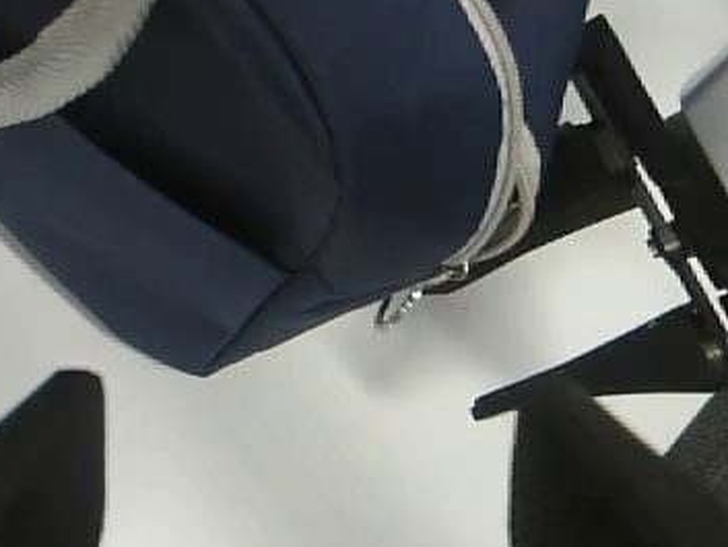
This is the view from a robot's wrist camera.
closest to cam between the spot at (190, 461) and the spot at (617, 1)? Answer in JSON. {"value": "spot at (190, 461)"}
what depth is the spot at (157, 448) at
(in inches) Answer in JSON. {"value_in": 14.4}
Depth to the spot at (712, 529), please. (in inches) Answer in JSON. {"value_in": 3.5}
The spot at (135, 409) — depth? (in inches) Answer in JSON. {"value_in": 14.4}
